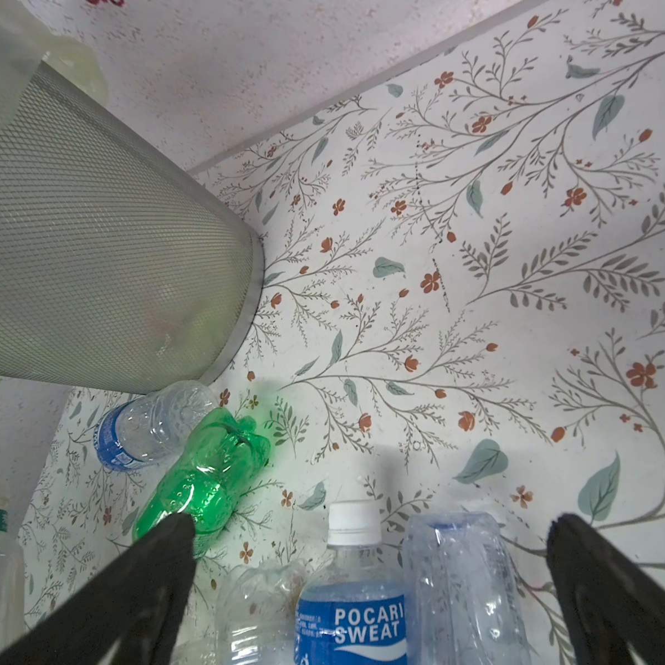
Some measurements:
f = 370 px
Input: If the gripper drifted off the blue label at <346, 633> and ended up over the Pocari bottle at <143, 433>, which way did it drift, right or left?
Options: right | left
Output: left
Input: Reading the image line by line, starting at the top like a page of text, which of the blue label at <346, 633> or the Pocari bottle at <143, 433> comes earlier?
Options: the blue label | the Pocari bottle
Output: the Pocari bottle
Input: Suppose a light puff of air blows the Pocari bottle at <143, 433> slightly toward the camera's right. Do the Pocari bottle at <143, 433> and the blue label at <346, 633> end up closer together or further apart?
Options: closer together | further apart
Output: closer together
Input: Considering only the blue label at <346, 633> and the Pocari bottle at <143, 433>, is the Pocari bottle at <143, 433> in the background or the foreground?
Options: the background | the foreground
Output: the background
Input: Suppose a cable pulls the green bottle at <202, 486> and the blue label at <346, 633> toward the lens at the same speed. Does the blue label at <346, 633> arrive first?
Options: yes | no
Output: yes
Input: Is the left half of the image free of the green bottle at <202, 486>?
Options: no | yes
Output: no
